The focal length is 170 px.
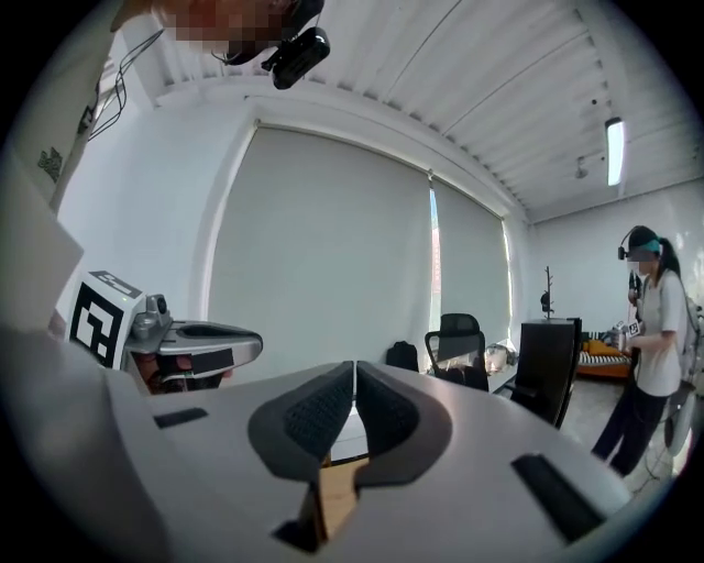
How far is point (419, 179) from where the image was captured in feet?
5.161

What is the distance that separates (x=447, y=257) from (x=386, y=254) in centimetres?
74.5

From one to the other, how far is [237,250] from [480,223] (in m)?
2.776

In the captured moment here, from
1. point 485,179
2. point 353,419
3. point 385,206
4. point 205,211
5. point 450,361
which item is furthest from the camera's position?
point 485,179

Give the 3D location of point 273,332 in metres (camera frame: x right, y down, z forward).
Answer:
(-0.523, 0.337, 0.995)

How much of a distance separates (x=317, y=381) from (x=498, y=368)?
2.538 m

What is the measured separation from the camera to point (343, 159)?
126.9 centimetres

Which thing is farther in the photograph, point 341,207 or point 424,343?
point 424,343

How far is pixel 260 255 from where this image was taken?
3.284ft

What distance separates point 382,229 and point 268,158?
1.083 meters

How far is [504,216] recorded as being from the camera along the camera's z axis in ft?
7.182

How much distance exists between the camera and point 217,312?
2.856ft

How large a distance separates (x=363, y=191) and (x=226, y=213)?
1.069 m

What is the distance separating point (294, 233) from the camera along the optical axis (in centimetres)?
109.2

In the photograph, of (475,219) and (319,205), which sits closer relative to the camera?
(319,205)

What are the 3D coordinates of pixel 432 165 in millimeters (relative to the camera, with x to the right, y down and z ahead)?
(880, -1288, 1534)

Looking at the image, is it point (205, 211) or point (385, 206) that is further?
point (385, 206)

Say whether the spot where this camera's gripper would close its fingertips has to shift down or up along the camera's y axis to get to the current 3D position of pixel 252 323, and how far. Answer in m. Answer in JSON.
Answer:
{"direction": "down", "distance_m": 0.222}

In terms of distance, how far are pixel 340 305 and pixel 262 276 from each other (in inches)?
22.25

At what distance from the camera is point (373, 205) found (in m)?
1.335

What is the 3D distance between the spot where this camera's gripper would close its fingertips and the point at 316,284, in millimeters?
1051

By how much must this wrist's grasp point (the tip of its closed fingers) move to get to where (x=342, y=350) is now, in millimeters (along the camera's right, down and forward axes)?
(-74, 453, 1052)

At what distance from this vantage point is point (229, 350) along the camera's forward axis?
0.132m

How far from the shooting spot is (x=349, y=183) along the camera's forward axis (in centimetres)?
126.9

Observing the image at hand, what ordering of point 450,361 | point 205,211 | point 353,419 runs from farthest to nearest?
1. point 450,361
2. point 353,419
3. point 205,211

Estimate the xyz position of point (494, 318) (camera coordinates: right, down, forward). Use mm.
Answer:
(1967, 525, 1894)

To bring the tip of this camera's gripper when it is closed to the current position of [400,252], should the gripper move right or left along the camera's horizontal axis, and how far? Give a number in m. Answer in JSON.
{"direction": "right", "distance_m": 0.414}
